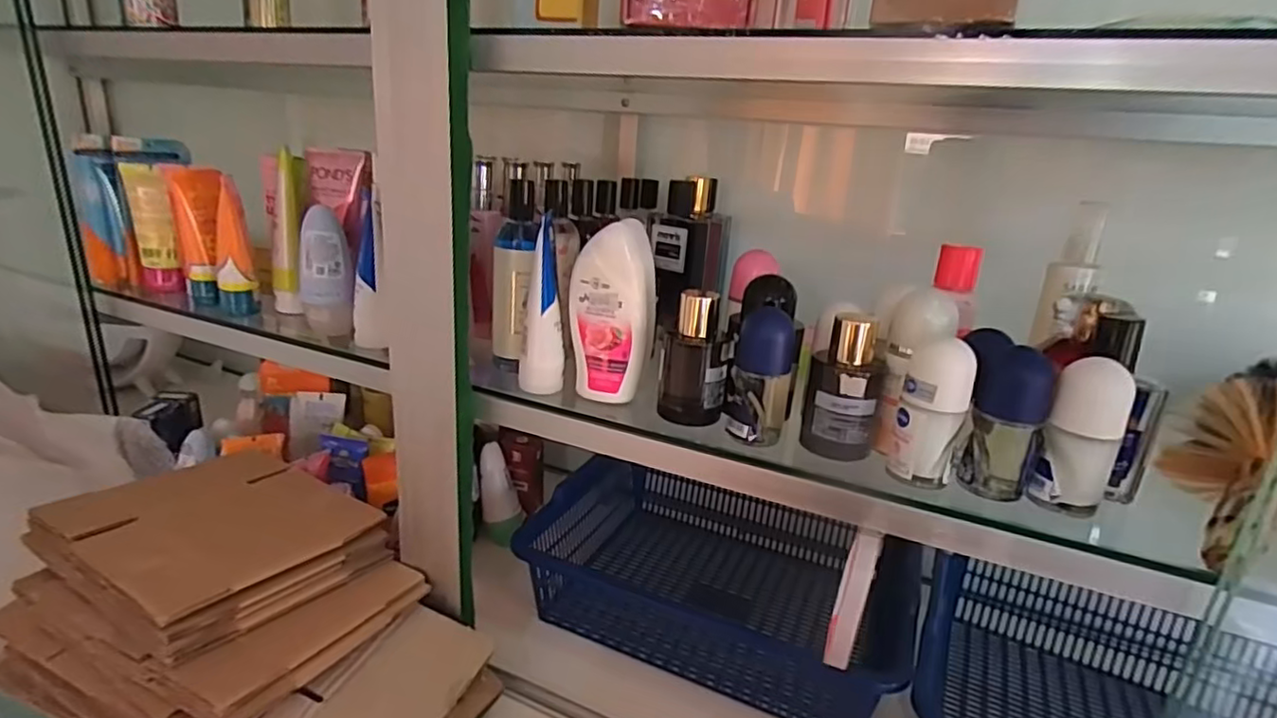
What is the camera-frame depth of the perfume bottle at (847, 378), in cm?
40.4
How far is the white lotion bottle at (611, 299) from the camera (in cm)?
46.2
